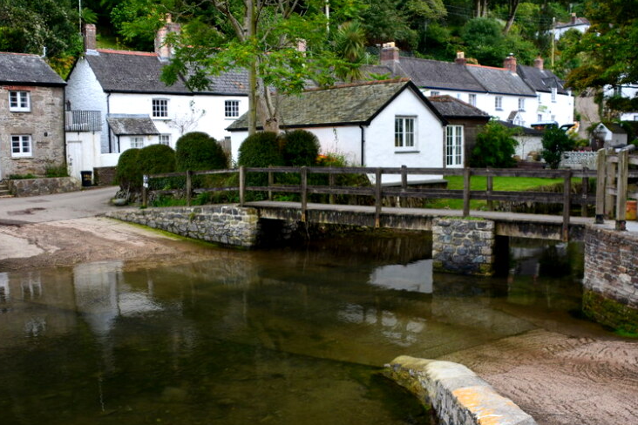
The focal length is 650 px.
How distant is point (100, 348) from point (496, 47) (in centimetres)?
5736

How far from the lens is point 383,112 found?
23481 millimetres

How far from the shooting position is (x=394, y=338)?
10.4m

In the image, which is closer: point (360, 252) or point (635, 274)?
point (635, 274)

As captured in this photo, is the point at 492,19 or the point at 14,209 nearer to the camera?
the point at 14,209

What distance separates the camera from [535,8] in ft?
252

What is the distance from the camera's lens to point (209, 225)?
20.1m

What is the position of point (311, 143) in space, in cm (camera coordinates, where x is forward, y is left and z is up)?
(2156, 25, 227)

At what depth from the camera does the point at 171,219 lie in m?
20.7

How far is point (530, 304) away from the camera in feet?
41.1

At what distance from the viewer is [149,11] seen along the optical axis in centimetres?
2214

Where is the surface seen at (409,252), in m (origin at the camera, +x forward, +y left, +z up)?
(19.12, -2.63, -1.16)

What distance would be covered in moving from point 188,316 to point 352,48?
26.2 meters

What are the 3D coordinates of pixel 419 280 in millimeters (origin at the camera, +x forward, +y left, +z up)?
(14935, -2290, -1562)

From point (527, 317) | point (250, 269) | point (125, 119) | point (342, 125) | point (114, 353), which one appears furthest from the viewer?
point (125, 119)

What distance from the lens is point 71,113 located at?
117 feet

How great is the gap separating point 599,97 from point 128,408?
27315 millimetres

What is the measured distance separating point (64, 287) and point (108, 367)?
19.2 feet

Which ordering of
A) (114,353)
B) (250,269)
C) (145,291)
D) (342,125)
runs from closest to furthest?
(114,353), (145,291), (250,269), (342,125)

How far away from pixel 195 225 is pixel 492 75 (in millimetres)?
36632

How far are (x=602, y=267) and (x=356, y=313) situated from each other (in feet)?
14.0

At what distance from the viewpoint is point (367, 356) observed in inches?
373
